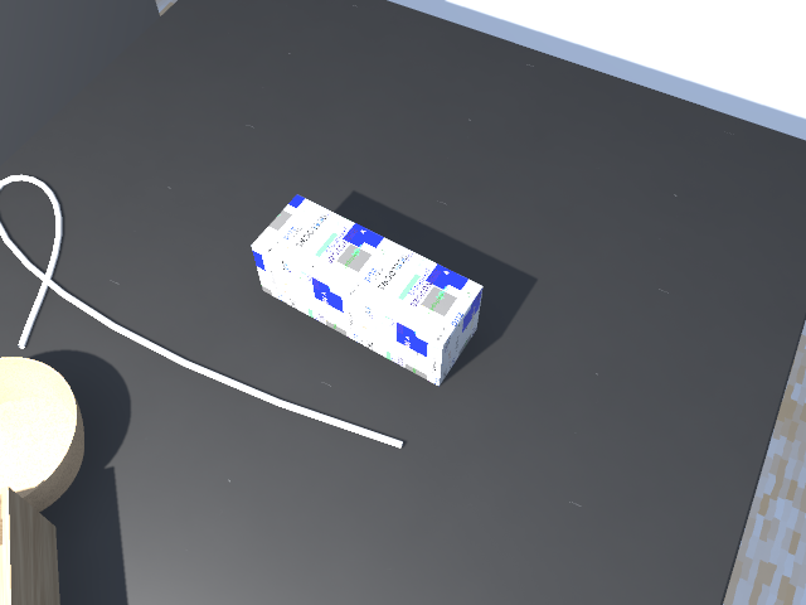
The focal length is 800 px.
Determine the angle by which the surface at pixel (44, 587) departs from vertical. 0 degrees
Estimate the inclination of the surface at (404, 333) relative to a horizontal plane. 89 degrees
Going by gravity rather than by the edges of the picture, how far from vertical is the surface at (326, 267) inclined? 90 degrees
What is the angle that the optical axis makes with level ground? 57 degrees
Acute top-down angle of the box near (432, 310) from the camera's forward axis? 59 degrees
